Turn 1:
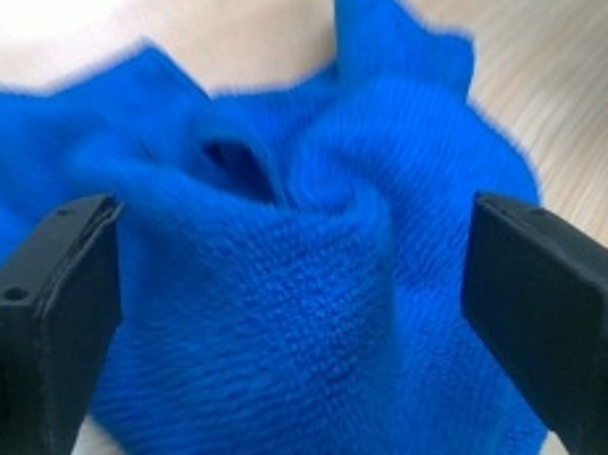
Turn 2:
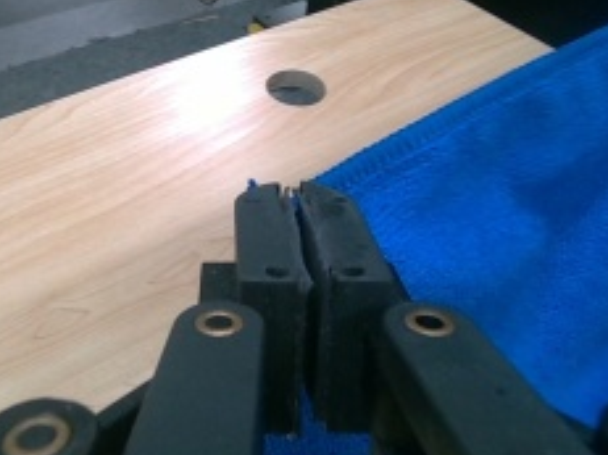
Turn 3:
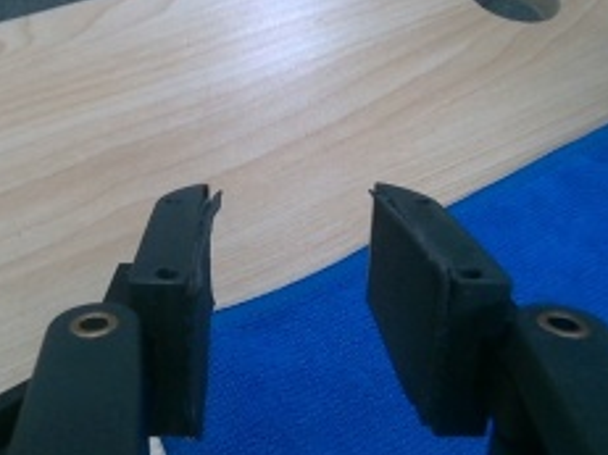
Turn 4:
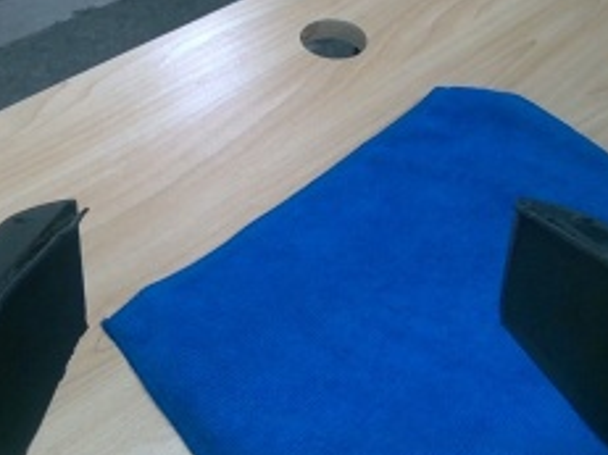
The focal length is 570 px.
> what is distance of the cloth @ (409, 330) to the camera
roughly 28.6 centimeters
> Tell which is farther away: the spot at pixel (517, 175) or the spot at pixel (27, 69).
the spot at pixel (27, 69)
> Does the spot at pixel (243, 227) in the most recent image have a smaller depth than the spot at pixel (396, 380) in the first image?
no
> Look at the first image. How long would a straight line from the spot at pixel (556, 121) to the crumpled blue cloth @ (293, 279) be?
roughly 16.6 centimeters
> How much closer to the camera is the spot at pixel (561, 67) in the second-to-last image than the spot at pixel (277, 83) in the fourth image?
10.8 centimeters
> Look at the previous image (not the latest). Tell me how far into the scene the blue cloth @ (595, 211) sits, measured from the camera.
roughly 23.3 centimeters
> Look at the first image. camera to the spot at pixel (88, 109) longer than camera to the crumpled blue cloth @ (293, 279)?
yes
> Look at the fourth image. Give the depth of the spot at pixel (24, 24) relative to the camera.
roughly 132.2 centimeters
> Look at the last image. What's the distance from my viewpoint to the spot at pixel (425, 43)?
roughly 42.9 centimeters
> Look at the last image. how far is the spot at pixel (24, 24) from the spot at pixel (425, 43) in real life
roughly 124.2 centimeters
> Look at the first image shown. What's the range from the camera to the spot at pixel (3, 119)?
roughly 15.1 centimeters
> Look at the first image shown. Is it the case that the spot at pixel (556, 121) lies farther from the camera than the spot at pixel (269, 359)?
yes
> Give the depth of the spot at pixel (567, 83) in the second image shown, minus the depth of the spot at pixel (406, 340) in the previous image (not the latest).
9.6 centimeters
